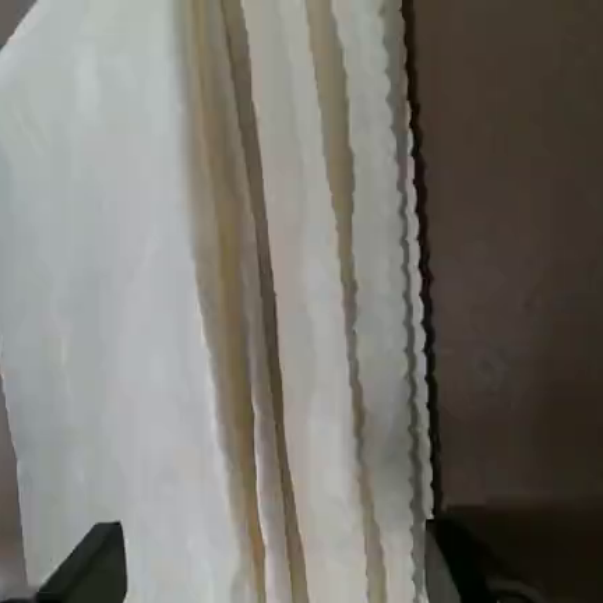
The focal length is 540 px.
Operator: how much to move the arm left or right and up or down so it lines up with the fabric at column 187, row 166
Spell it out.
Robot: Left: three centimetres / up: eleven centimetres.
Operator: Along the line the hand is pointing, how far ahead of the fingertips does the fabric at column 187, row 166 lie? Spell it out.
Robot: Five centimetres.
